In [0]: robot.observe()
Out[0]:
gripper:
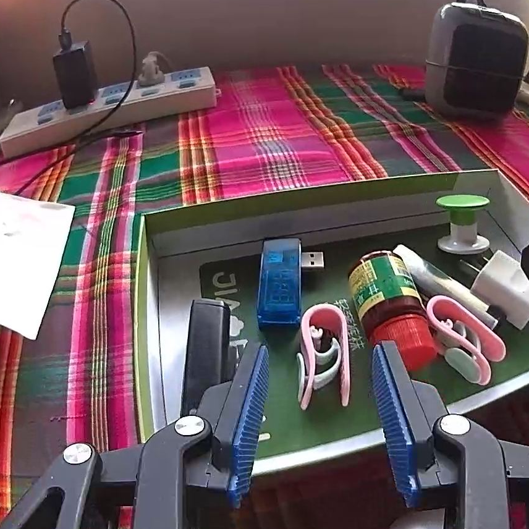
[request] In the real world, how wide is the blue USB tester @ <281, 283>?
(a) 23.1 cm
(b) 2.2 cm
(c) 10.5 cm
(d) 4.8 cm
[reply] b
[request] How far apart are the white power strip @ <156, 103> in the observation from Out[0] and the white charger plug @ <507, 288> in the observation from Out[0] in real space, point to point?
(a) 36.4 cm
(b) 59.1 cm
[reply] a
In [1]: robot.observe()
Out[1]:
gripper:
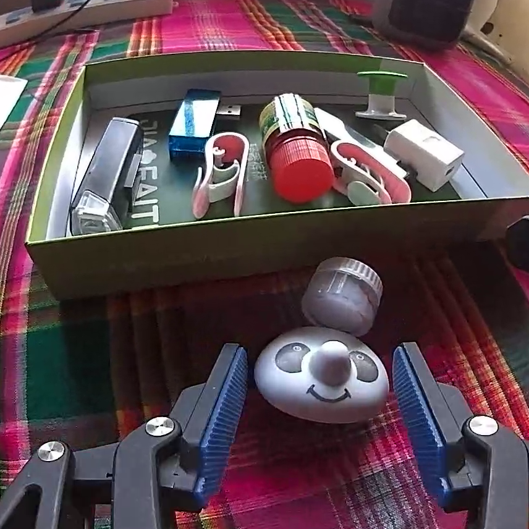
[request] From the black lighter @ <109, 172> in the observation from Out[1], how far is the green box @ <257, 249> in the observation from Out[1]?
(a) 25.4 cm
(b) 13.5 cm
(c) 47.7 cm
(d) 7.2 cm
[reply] d
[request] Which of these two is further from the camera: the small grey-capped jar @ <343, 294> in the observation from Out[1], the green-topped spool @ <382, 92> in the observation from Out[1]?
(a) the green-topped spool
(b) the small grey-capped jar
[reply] a
